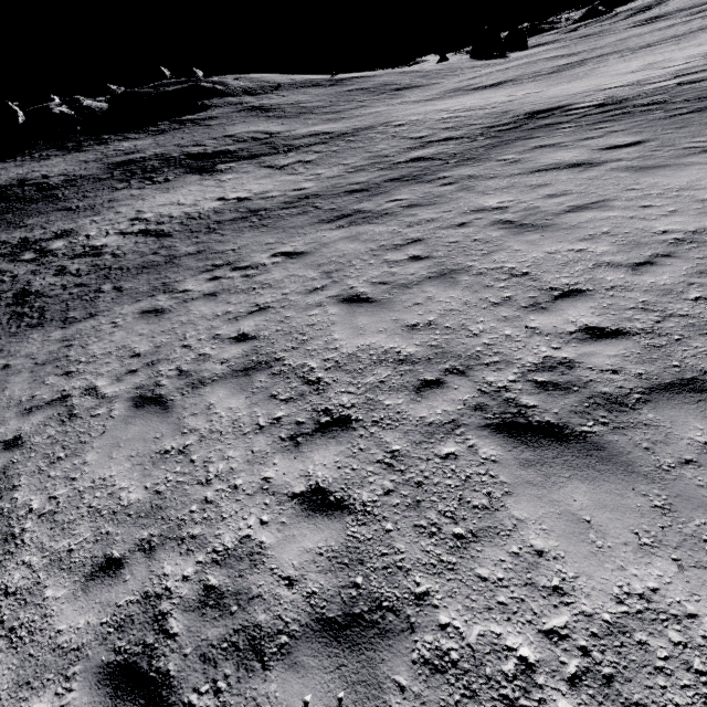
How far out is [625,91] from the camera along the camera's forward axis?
17281mm

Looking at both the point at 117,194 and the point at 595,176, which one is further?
the point at 117,194

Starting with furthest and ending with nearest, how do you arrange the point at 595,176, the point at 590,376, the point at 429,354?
the point at 595,176, the point at 429,354, the point at 590,376

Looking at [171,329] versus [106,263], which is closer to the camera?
[171,329]

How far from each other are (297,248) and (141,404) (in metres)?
6.35

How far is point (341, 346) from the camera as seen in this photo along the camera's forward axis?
5.85 meters

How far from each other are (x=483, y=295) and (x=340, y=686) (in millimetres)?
5375

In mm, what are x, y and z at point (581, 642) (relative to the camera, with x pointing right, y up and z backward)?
(1535, -1944, -2379)

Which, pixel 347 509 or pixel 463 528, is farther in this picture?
pixel 347 509

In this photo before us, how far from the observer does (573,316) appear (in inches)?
198

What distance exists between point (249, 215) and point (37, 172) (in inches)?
1252

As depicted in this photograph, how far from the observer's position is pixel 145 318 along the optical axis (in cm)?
890

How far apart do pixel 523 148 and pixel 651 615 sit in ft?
49.8

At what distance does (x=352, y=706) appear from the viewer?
241cm

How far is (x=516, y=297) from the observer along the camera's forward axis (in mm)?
5734

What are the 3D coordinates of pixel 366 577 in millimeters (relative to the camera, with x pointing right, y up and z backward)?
(108, -1910, -3018)

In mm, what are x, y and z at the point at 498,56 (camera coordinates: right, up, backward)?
(30409, 62091, -74000)

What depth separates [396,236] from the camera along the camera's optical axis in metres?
9.23

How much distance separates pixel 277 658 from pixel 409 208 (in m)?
10.9

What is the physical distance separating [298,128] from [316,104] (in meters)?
13.5

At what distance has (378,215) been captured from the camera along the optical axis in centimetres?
1107

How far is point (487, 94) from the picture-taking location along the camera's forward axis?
29.4m

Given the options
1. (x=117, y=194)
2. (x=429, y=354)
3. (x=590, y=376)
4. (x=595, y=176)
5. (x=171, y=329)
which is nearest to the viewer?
(x=590, y=376)
